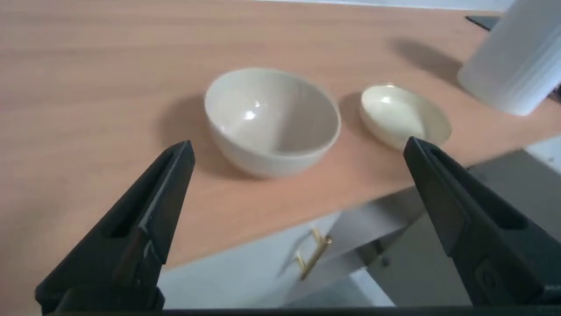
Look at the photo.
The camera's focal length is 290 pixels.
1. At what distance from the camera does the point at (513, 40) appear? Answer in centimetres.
52.9 cm, roughly.
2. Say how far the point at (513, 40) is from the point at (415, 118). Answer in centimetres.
My estimate is 26.6 cm.
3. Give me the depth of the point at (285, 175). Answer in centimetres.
Somewhere near 30.3 cm.
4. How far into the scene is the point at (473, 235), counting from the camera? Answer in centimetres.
About 8.4 cm from the camera.
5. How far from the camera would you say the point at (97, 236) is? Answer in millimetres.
The depth is 77 mm.
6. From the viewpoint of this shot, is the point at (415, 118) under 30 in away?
Yes.
